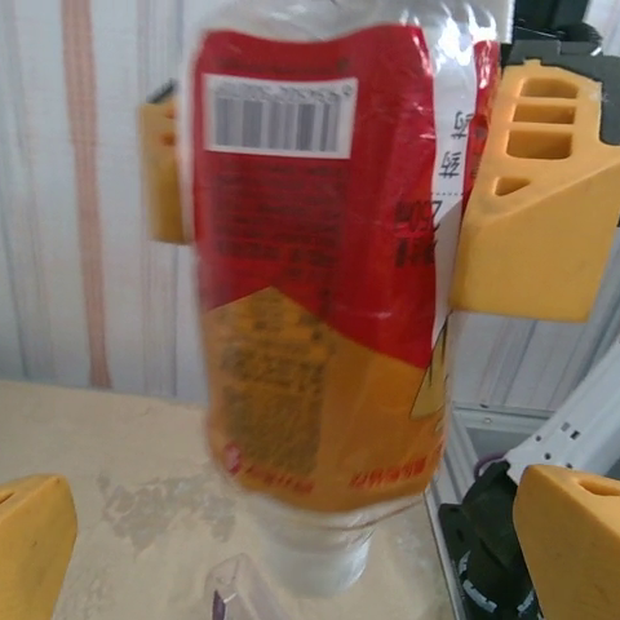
How far off is the red-labelled bottle @ (317, 284) from the hand's fingertips?
[A] 2.1 centimeters
[B] 4.0 centimeters
[C] 7.5 centimeters
B
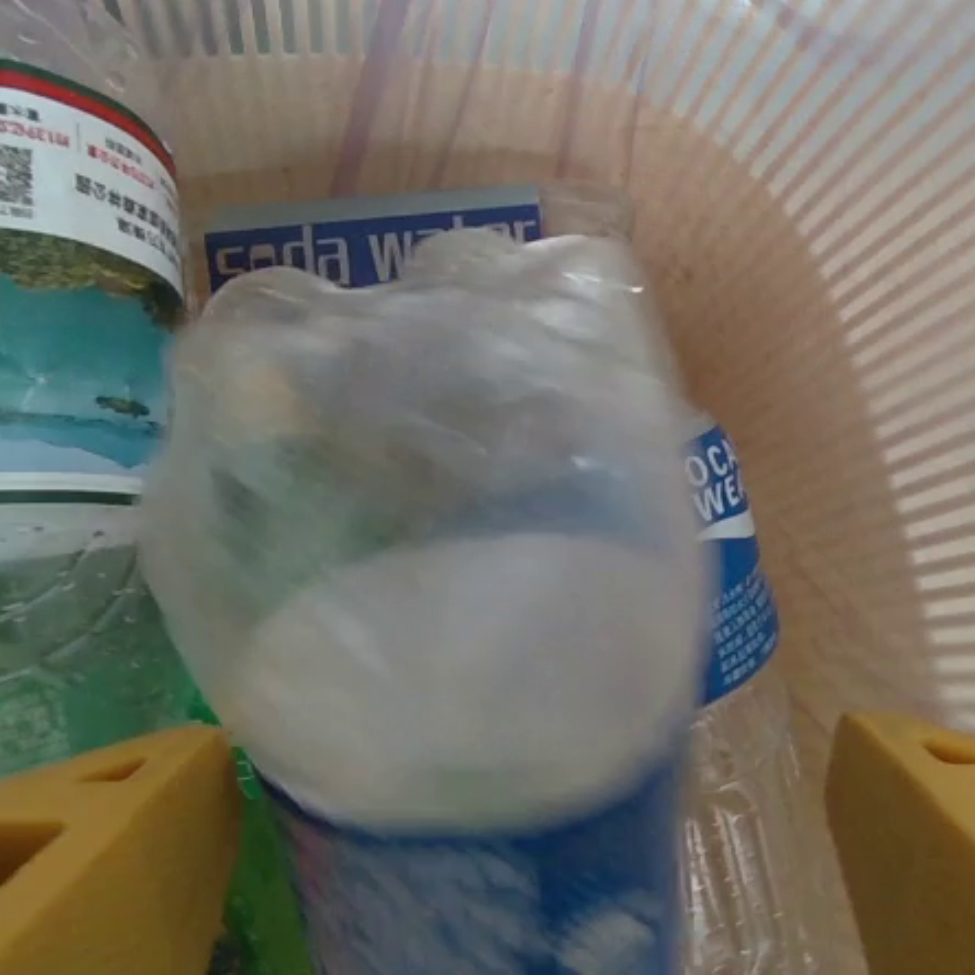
How far off is the red-labelled bottle @ (3, 251) from the hand's fingertips?
[A] 5.1 centimeters
[B] 9.7 centimeters
B
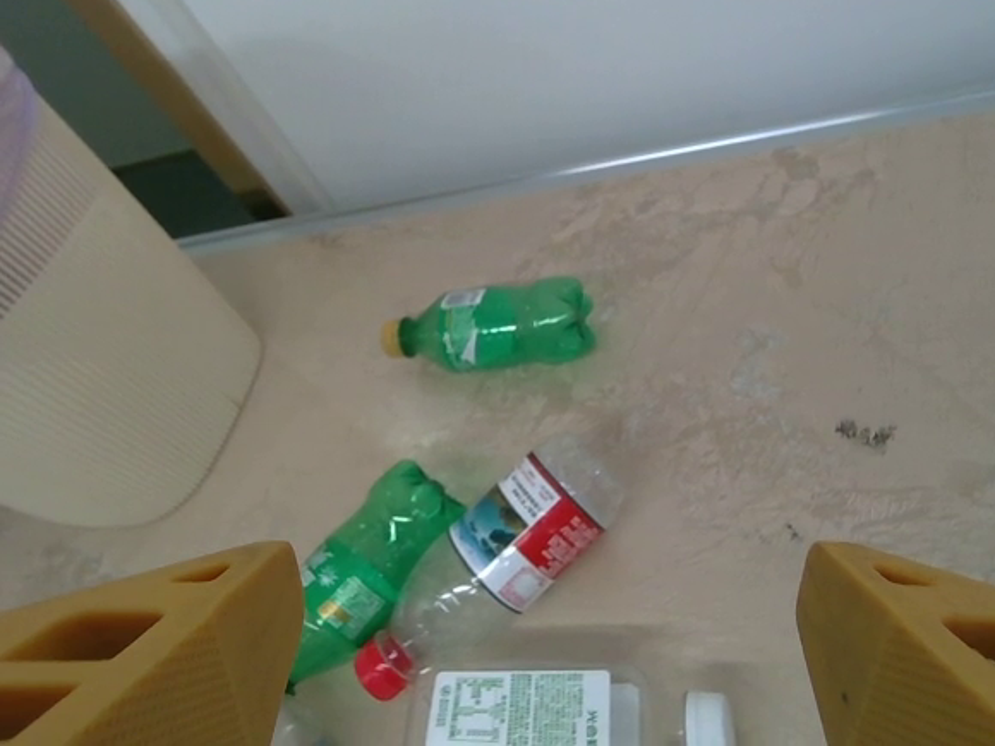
How far off is the red-labelled bottle @ (515, 549) from the hand's fingertips?
[A] 27.4 centimeters
[B] 56.4 centimeters
A
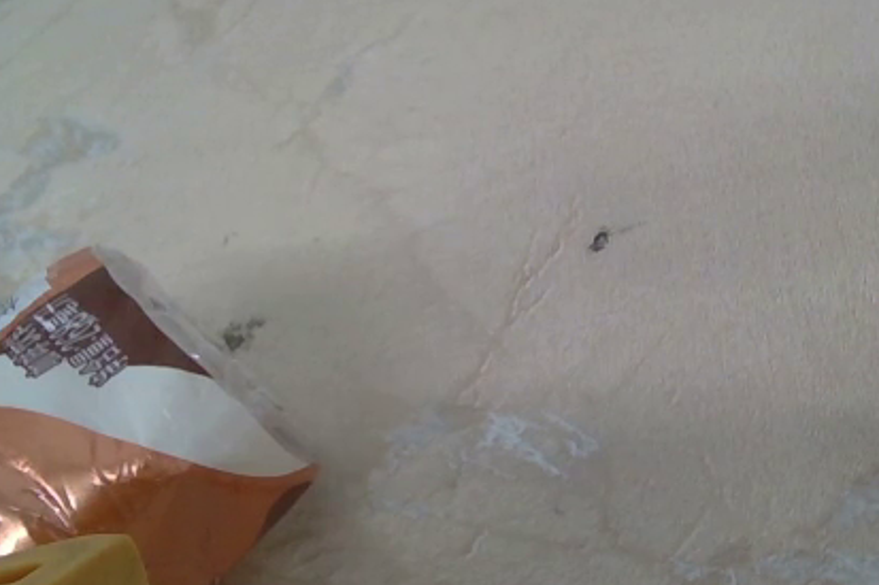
How far off is the copper snack bag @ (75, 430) from the hand's fingertips?
[A] 5.1 centimeters
[B] 7.3 centimeters
[C] 3.6 centimeters
[D] 2.5 centimeters
B
